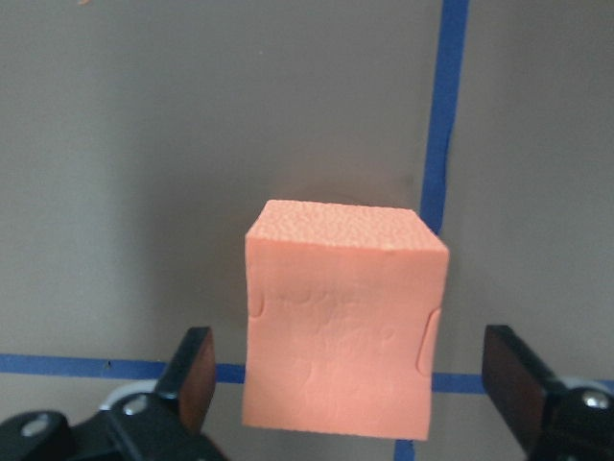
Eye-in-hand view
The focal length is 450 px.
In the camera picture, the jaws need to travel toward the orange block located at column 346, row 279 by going up.
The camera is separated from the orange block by 12.9 cm.
